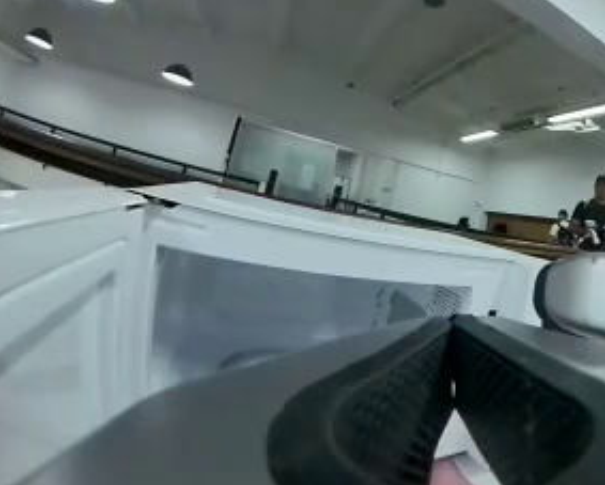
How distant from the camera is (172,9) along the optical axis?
13.919 feet

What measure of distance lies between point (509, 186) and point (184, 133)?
5.453 metres

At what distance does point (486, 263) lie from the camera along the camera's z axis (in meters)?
0.287

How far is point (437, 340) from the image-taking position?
0.328 ft

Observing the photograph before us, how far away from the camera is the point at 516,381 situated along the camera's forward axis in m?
0.071

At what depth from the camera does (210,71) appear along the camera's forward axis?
4894mm

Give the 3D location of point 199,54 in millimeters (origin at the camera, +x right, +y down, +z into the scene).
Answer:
(-1806, -2774, 4801)

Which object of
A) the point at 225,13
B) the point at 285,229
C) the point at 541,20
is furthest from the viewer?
the point at 225,13

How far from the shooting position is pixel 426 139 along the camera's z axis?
16.319ft

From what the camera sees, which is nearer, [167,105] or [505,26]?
[505,26]

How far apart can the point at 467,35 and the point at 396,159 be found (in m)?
2.560

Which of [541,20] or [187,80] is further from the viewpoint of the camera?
[187,80]

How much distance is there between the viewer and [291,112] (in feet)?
16.719

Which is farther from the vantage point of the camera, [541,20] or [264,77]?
[264,77]

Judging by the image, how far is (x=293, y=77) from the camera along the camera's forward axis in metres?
4.947

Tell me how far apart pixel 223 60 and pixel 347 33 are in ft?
7.262

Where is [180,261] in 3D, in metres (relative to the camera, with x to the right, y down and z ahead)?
(-0.160, 0.028, 0.461)

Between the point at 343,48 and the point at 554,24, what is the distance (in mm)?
3478

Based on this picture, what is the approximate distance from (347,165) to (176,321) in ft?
16.648

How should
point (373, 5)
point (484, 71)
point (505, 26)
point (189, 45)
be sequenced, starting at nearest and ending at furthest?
point (505, 26) < point (373, 5) < point (484, 71) < point (189, 45)

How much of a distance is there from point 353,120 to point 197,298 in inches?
200.69

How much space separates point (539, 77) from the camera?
9.380ft

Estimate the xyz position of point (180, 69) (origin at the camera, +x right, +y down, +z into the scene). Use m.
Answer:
(-2.047, -2.483, 4.790)
